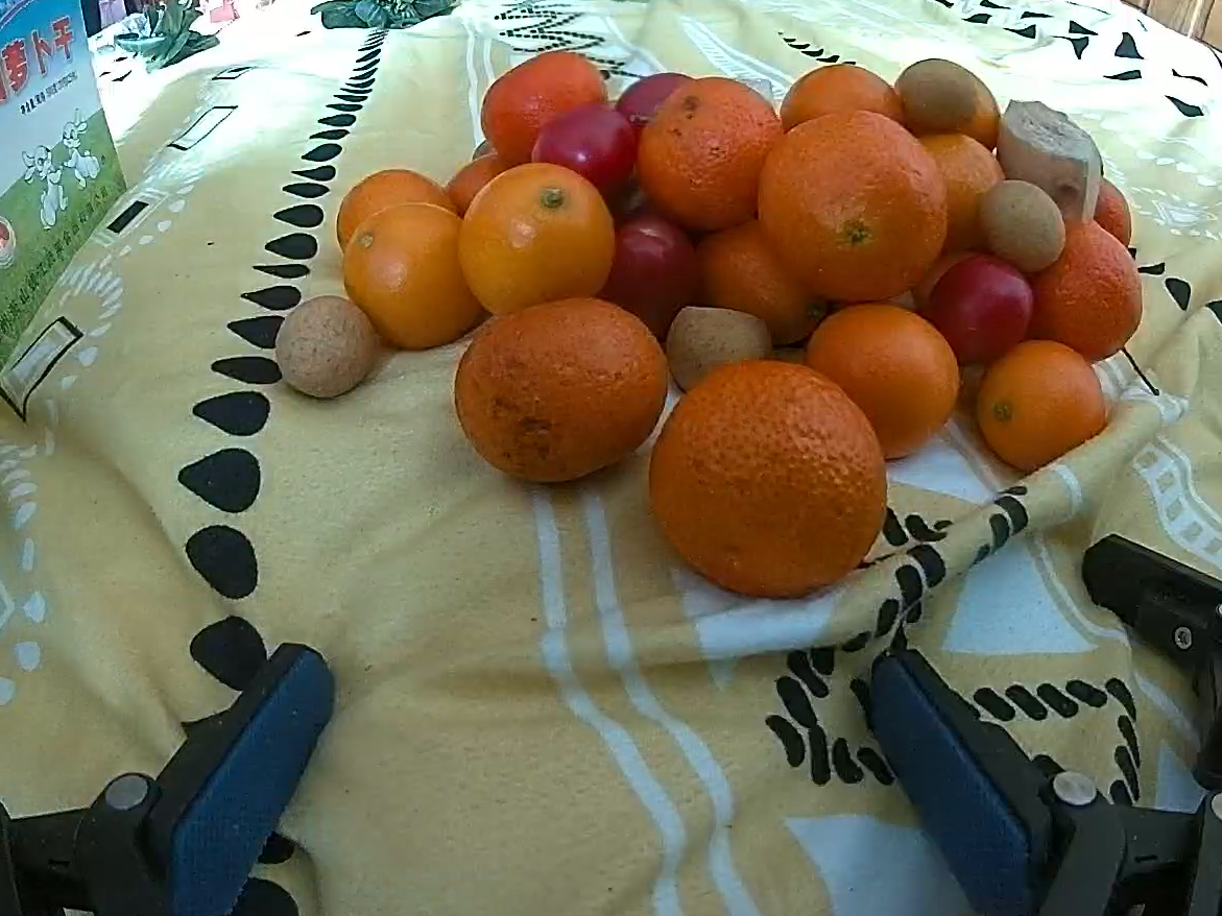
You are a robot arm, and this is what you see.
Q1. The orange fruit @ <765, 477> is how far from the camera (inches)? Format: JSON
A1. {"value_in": 3.7}

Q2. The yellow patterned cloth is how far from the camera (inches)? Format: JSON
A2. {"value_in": 2.9}

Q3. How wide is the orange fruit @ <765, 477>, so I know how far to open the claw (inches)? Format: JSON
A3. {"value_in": 1.5}

